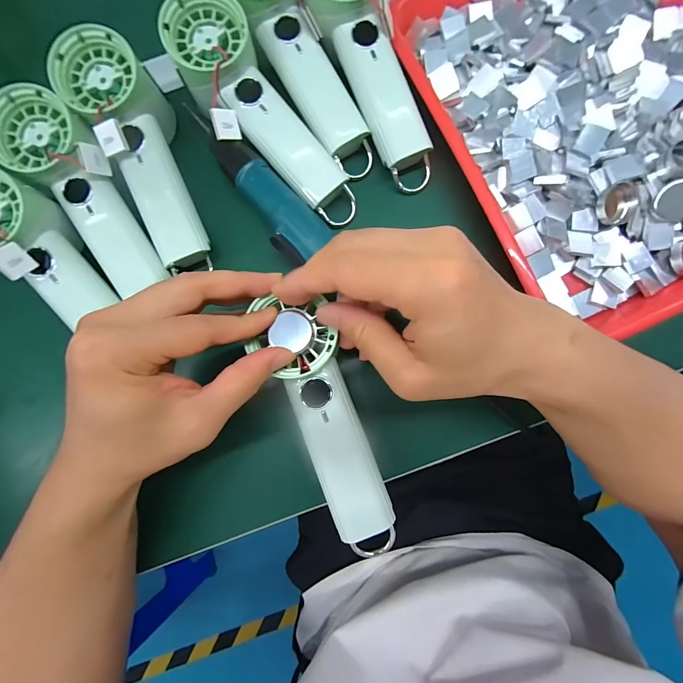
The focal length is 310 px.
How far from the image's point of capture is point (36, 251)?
0.24 metres

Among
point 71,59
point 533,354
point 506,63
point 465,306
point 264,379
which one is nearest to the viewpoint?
point 465,306

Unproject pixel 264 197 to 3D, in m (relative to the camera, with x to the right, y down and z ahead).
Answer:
(-0.060, -0.112, 0.243)

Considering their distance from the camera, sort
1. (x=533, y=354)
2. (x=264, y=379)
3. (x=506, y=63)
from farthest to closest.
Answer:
(x=506, y=63) → (x=264, y=379) → (x=533, y=354)

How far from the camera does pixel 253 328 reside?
19.0cm

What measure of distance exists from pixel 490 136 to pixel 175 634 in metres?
1.43

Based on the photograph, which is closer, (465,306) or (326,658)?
(465,306)

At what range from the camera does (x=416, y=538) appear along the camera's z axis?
0.37 metres

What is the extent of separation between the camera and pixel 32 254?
23.1 centimetres

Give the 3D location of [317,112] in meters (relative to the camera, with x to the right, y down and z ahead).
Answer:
(-0.020, -0.187, 0.254)

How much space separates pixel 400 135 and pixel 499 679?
39.7 centimetres

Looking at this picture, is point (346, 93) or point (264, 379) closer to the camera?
point (264, 379)

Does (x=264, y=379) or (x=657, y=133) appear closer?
(x=264, y=379)

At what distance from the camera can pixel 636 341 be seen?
328mm

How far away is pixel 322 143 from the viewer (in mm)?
255

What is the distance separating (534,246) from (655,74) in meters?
0.18

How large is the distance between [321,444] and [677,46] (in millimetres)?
435

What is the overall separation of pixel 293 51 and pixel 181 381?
270 millimetres

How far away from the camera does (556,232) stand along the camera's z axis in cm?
24.8

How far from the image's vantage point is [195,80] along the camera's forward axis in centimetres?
24.7

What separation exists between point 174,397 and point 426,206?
0.25 m

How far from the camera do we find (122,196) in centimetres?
25.2

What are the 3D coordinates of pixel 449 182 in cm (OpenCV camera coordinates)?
(9.3, -13.6, 26.6)
